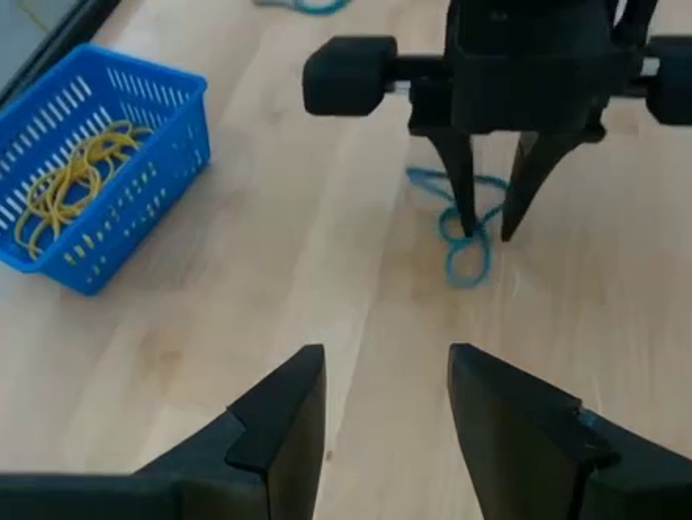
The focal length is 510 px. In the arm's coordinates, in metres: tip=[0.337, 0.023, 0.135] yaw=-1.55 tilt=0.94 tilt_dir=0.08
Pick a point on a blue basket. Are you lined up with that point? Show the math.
Blue basket: pixel (104, 86)
Going straight down, the gripper lands at: (392, 502)
Offset right in the picture: about -0.184 m
Offset up in the picture: about 0.266 m
Picture right, in the arm's axes = (cos(yaw), sin(yaw)) = (cos(-1.55), sin(-1.55)) = (0.021, -1.000)
Picture up, in the arm's axes = (-sin(yaw), cos(yaw)) = (1.000, 0.021)
Move = offset right * picture right + offset up * picture up = -0.184 * (0.021, -1.000) + 0.266 * (1.000, 0.021) = (0.262, 0.190) m
New position = tip + move = (0.337, 0.023) + (0.262, 0.190) = (0.599, 0.213) m
Length of the move = sqrt(0.262^2 + 0.190^2) = 0.324 m
Lined up (within 0.02 m)? 0.324 >= 0.02, so no
